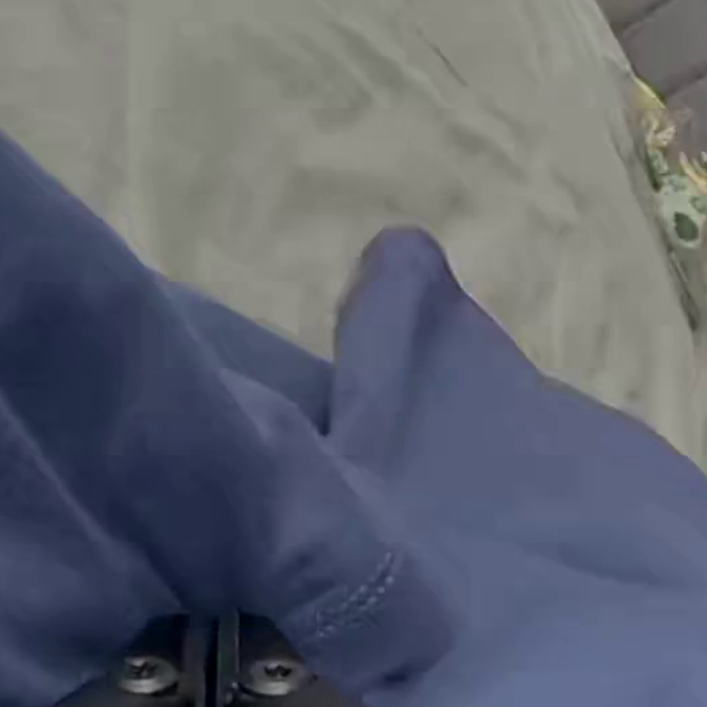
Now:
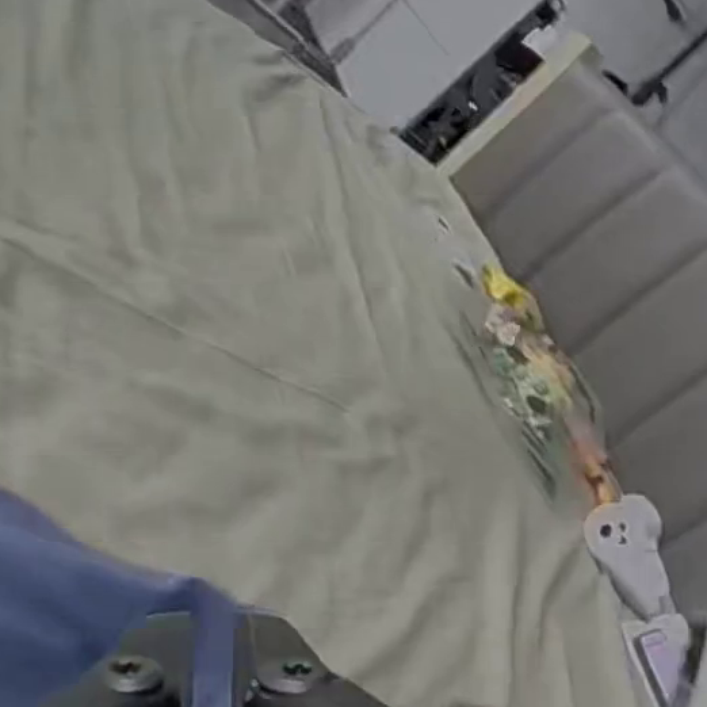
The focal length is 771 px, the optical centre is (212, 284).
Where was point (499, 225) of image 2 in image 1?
[636, 40]
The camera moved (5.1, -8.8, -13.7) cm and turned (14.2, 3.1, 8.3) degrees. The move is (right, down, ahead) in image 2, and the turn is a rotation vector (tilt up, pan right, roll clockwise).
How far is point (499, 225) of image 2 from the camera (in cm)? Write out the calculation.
In image 1: (636, 40)
Lens distortion: too large to triangulate
Estimated depth ≈ 126.0 cm
